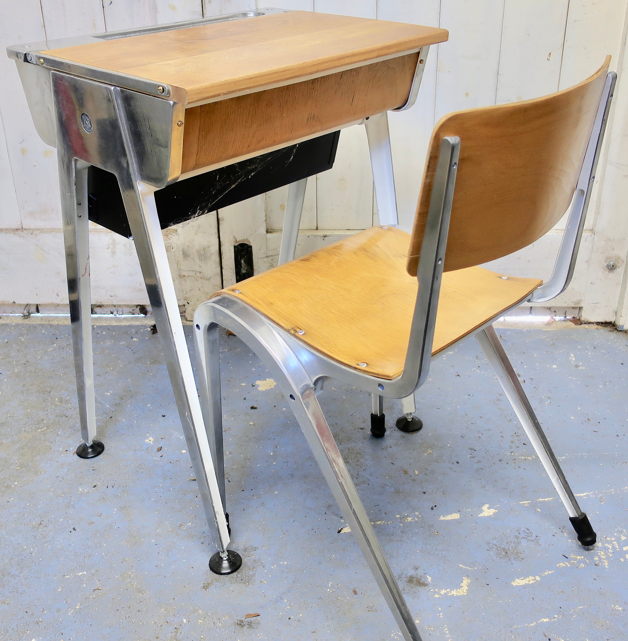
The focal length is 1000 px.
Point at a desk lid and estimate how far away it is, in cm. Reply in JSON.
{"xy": [240, 54], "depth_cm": 137.9}
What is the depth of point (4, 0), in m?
1.999
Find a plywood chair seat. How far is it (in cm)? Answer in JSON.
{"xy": [373, 301], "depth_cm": 142.7}
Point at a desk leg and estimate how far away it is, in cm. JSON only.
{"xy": [175, 361], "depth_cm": 142.5}
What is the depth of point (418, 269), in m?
1.146
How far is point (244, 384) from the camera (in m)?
2.003
